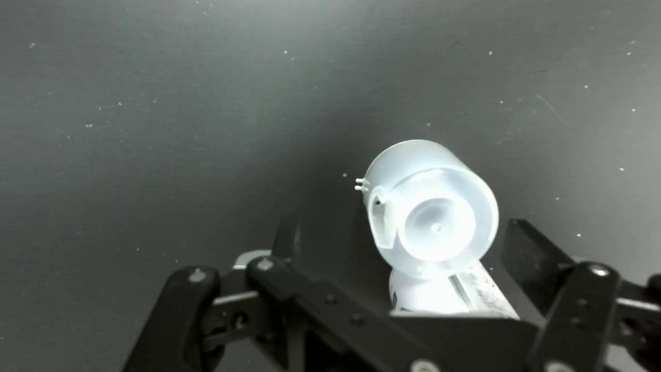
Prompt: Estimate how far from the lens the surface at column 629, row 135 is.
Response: It's 21.6 cm away.

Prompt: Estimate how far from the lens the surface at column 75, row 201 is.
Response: It's 22.6 cm away.

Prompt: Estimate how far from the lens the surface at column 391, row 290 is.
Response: It's 23.3 cm away.

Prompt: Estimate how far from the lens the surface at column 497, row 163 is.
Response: It's 22.0 cm away.

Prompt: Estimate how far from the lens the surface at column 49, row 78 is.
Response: It's 20.1 cm away.

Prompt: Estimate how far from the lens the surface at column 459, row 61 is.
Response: It's 20.0 cm away.

